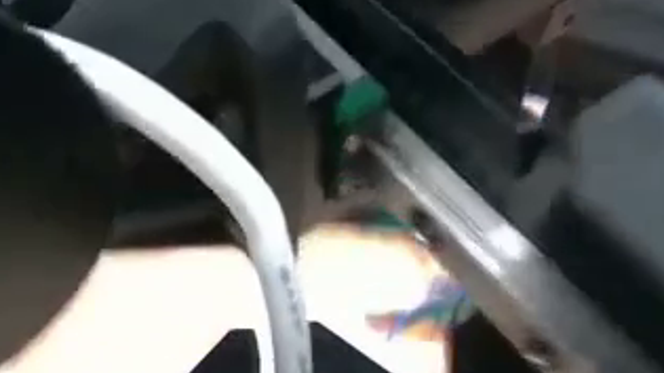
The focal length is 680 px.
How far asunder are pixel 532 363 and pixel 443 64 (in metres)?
0.041

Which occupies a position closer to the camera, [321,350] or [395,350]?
[321,350]

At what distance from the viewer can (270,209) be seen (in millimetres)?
85

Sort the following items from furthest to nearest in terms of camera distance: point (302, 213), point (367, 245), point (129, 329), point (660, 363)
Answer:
point (367, 245)
point (129, 329)
point (302, 213)
point (660, 363)

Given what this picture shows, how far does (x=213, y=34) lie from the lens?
0.261 ft

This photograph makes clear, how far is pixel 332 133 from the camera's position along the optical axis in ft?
0.307

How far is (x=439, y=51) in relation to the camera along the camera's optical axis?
93mm

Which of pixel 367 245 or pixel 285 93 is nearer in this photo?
pixel 285 93

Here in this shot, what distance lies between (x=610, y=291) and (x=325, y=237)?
0.345 meters

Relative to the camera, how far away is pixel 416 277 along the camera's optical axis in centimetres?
40.6

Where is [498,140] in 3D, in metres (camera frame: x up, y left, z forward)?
(0.006, -0.020, 0.089)

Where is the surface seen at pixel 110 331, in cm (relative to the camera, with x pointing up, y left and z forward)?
(-7.3, 11.2, 32.9)

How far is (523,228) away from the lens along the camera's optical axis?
3.45 inches

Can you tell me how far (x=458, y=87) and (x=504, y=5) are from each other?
0.112ft

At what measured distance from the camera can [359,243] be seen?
42.2 cm

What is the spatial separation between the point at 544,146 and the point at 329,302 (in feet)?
0.969

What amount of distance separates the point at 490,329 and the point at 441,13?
48 mm

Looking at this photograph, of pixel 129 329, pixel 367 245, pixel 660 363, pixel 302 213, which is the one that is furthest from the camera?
pixel 367 245

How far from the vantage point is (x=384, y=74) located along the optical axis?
9.6 cm

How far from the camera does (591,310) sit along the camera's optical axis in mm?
83

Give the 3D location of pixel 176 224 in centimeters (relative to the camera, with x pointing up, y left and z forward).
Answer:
(-0.6, 2.5, 10.8)

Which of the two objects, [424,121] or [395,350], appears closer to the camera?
[424,121]

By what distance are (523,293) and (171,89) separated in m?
0.049
